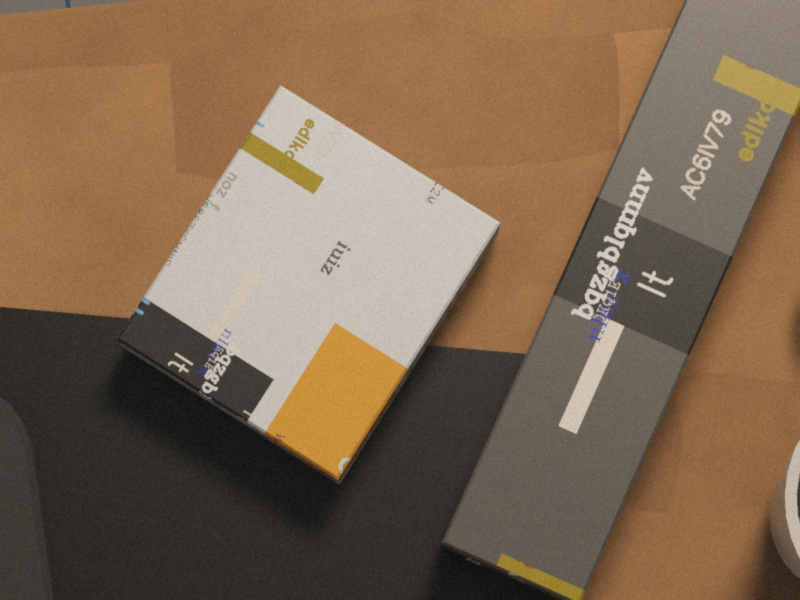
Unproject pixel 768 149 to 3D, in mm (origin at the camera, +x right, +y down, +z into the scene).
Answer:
(105, -43, 840)

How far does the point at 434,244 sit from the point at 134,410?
103 millimetres

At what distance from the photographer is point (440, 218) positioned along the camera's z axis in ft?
2.785

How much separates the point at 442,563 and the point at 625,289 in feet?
0.327

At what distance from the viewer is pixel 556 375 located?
832mm

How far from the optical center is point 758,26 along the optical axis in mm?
844

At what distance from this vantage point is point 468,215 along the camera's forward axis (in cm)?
84.9

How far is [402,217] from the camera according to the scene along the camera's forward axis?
84.9 cm

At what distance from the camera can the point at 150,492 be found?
0.868 meters

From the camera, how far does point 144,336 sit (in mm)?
845

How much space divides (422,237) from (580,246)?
46 millimetres

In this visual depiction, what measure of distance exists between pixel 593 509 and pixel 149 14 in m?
0.202

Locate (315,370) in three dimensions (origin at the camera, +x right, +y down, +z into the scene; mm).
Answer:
(-24, 20, 844)

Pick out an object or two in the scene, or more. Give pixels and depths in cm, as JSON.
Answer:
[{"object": "box", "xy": [309, 284], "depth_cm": 84.7}]

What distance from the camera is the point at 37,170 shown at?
2.889 feet
